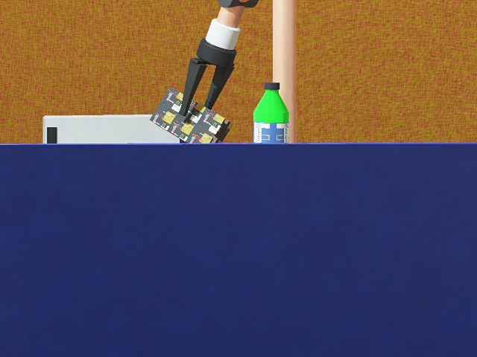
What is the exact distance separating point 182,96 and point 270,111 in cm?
48.2

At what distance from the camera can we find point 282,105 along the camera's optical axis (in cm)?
361.9

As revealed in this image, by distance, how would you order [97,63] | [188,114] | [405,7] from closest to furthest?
[188,114], [405,7], [97,63]

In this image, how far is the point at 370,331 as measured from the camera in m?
2.885

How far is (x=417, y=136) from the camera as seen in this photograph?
718.1 centimetres

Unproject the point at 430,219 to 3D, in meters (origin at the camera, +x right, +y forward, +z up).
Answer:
(0.295, 2.884, -0.062)

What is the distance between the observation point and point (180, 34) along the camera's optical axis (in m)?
7.551

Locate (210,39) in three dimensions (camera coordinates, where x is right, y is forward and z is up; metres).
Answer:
(-0.059, 3.968, 0.295)

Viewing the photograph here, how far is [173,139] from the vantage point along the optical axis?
5.211 meters

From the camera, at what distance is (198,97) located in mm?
7545

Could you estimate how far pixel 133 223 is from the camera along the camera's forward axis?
279.1cm

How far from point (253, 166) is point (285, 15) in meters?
0.960

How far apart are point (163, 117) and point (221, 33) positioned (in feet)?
0.776

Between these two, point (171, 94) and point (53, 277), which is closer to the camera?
point (53, 277)

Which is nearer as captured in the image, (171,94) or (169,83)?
(171,94)

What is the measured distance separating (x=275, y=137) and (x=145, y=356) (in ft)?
2.923

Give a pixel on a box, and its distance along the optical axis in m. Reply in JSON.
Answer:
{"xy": [191, 123], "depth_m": 4.016}

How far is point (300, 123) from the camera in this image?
7374mm
